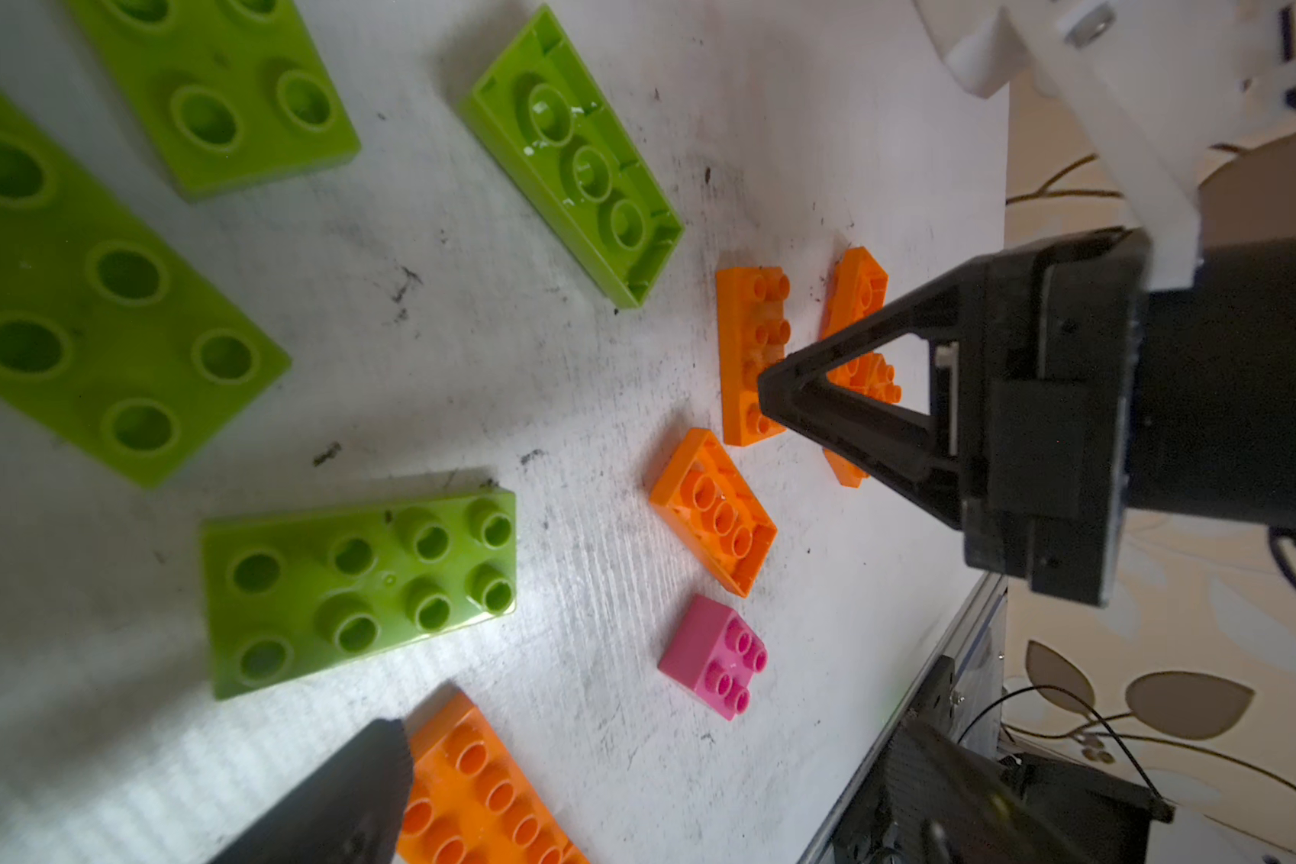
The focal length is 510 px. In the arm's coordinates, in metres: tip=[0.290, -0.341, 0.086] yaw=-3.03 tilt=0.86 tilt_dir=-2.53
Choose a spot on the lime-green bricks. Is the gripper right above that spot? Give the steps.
Lime-green bricks: pixel (357, 586)
Spot straight below the gripper: (480, 634)
Error right in the picture ≈ -0.032 m
Error up in the picture ≈ 0.023 m
Picture right, in the arm's axes = (cos(yaw), sin(yaw)) = (cos(-3.03), sin(-3.03)) = (-0.994, -0.111)
Picture up, in the arm's axes = (-sin(yaw), cos(yaw)) = (0.111, -0.994)
Move = error right · picture right + error up · picture up = -0.032 · (-0.994, -0.111) + 0.023 · (0.111, -0.994) = (0.034, -0.019) m
Target = tip + move = (0.290, -0.341) + (0.034, -0.019) = (0.324, -0.360) m
Length of the move = √(0.034² + (-0.019)²) = 0.039 m
Lined up (within 0.02 m)? 0.039 ≥ 0.02, so no
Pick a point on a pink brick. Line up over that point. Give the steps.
Pink brick: pixel (714, 659)
Spot straight below the gripper: (480, 634)
Error right in the picture ≈ 0.078 m
Error up in the picture ≈ -0.028 m
Picture right, in the arm's axes = (cos(yaw), sin(yaw)) = (cos(-3.03), sin(-3.03)) = (-0.994, -0.111)
Picture up, in the arm's axes = (-sin(yaw), cos(yaw)) = (0.111, -0.994)
Move = error right · picture right + error up · picture up = 0.078 · (-0.994, -0.111) + (-0.028) · (0.111, -0.994) = (-0.081, 0.019) m
Target = tip + move = (0.290, -0.341) + (-0.081, 0.019) = (0.209, -0.322) m
Length of the move = √((-0.081)² + 0.019²) = 0.083 m
Lined up to begin with (within 0.02 m)? 0.083 ≥ 0.02, so no
